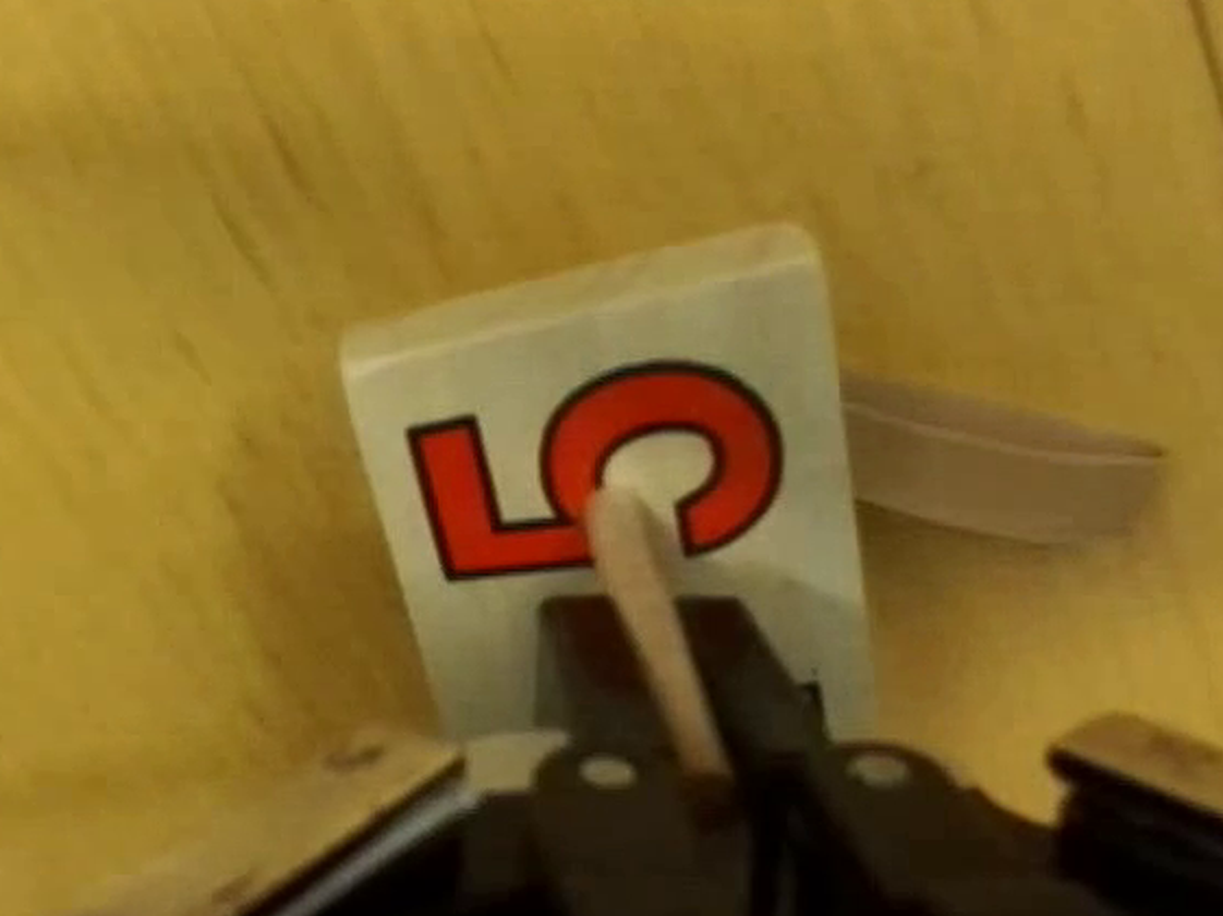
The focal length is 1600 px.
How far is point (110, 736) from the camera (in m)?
0.25
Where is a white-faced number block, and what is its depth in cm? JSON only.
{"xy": [633, 371], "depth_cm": 17.6}
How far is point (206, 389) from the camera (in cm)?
22.3
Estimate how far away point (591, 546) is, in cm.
18.4
